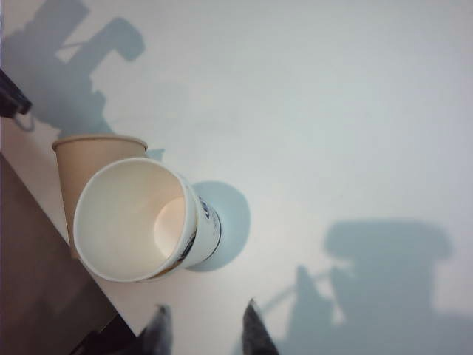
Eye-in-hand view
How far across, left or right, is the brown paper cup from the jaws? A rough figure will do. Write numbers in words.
twelve centimetres to the left
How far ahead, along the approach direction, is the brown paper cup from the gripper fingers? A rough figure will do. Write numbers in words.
seventeen centimetres
